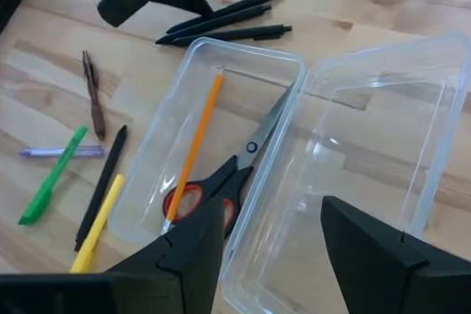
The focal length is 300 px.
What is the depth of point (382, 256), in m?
0.067
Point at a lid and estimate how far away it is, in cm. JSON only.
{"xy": [359, 151], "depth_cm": 26.1}
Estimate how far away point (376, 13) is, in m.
0.292
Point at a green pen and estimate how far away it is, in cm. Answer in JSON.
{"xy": [38, 204], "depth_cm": 33.7}
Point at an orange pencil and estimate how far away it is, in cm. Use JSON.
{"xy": [191, 159], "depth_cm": 28.5}
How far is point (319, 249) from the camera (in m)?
0.248
